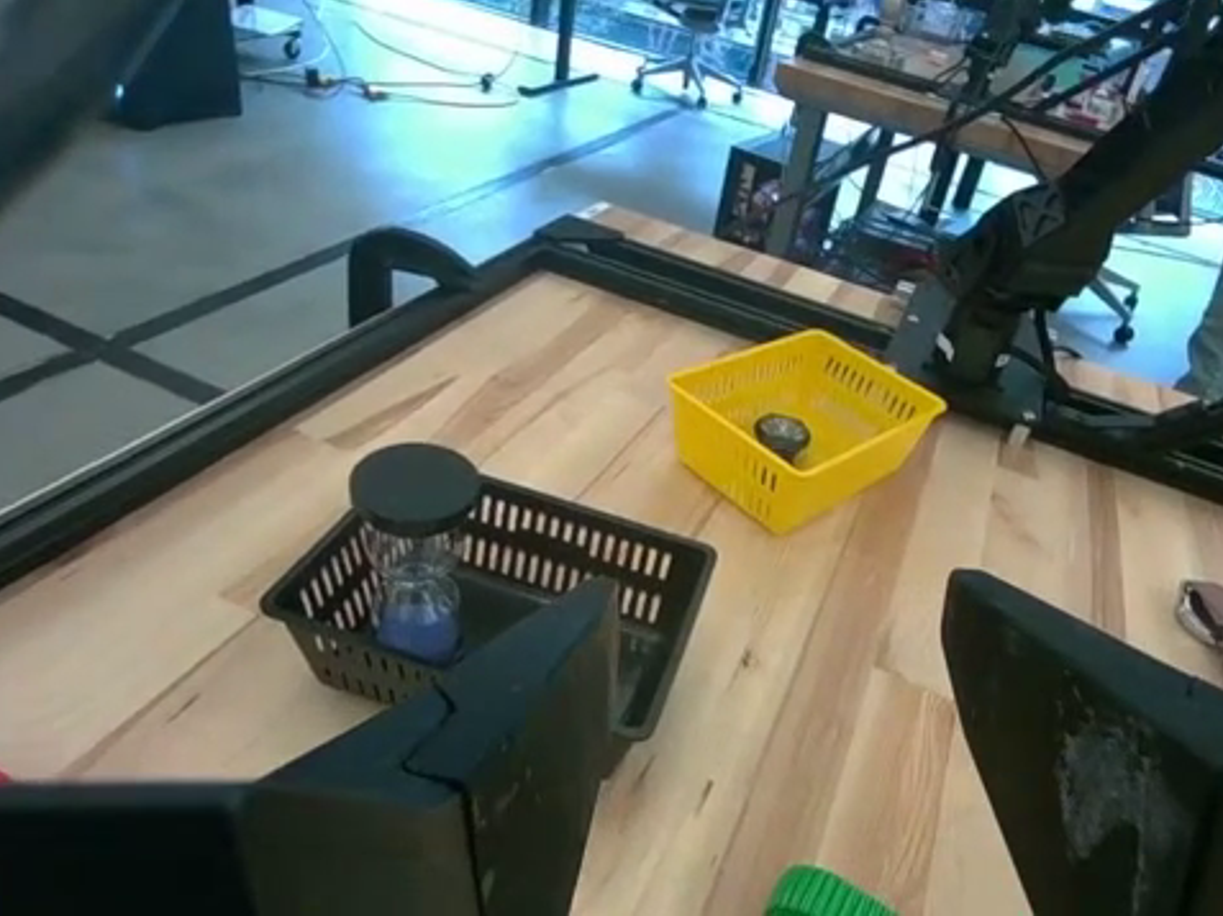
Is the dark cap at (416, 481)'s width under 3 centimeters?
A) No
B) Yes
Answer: A)
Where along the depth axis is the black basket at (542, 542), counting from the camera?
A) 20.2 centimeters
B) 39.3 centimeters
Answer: B)
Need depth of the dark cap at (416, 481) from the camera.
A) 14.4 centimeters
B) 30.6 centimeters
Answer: B)
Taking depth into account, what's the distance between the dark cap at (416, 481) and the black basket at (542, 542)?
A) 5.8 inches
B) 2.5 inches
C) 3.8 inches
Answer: C)
